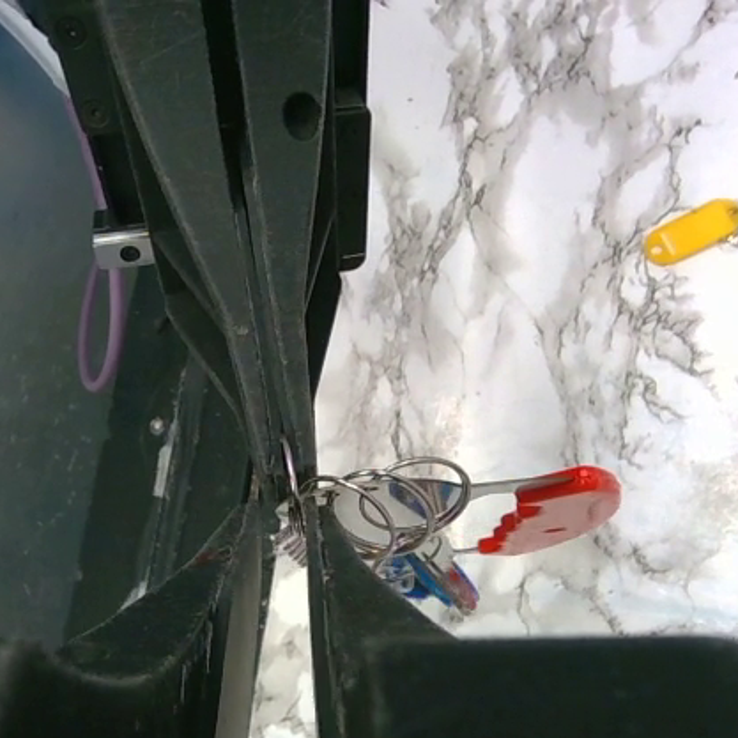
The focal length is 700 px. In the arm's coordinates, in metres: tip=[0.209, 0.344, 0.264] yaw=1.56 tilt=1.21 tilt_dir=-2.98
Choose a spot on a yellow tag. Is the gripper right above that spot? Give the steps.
Yellow tag: pixel (707, 225)
Going straight down, the gripper lands at: (492, 591)
Offset right in the image ≈ 0.129 m
Offset up in the image ≈ 0.182 m
Image right, in the arm's axes = (cos(yaw), sin(yaw)) = (cos(1.56), sin(1.56)) = (0.011, 1.000)
Image up, in the arm's axes = (-sin(yaw), cos(yaw)) = (-1.000, 0.011)
Move = offset right × image right + offset up × image up = 0.129 × (0.011, 1.000) + 0.182 × (-1.000, 0.011) = (-0.181, 0.131) m
Goal = tip + move = (0.209, 0.344) + (-0.181, 0.131) = (0.028, 0.475) m
Distance to move = √((-0.181)² + 0.131²) = 0.223 m
Lined up (within 0.02 m)? 0.223 ≥ 0.02, so no
